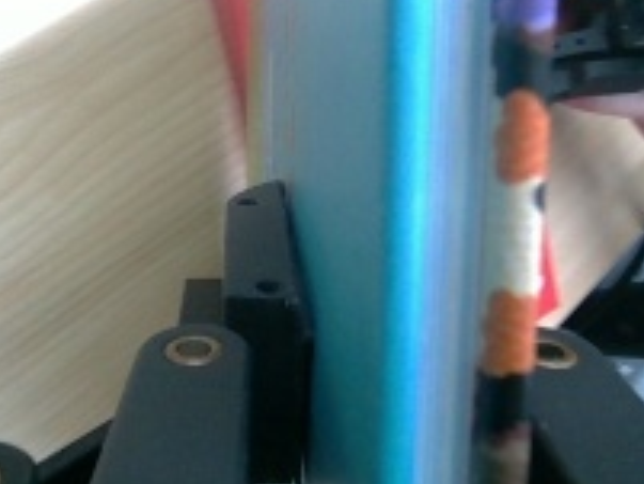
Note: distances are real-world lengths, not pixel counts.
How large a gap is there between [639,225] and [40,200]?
401mm

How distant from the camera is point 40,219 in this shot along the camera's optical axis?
25.4 centimetres

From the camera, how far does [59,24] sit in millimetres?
256

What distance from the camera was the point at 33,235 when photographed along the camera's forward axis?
25.3cm

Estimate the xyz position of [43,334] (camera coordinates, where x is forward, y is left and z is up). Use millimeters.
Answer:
(256, 106, -35)

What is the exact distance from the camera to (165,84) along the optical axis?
11.16 inches

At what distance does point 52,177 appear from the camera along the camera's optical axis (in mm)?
257

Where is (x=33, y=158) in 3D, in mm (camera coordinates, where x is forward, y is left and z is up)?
(252, 109, 31)

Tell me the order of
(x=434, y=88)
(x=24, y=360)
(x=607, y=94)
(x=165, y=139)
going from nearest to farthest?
(x=434, y=88) < (x=24, y=360) < (x=165, y=139) < (x=607, y=94)

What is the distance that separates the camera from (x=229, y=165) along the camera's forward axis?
303 mm

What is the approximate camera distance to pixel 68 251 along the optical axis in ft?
0.858

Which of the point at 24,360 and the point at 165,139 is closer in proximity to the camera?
the point at 24,360

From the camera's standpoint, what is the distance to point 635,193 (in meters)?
0.492

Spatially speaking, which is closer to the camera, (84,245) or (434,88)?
(434,88)

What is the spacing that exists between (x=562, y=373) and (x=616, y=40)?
0.871 ft

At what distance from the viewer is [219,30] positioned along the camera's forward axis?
0.978 ft

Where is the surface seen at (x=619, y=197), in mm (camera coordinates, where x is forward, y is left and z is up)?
(480, -196, 30)

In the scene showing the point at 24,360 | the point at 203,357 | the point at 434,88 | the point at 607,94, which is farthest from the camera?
the point at 607,94

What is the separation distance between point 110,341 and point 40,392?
0.108 feet

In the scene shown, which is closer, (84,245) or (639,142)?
(84,245)

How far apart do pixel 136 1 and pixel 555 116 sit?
27.2cm

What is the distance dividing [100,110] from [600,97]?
227mm

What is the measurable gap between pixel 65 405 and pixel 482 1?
250 mm
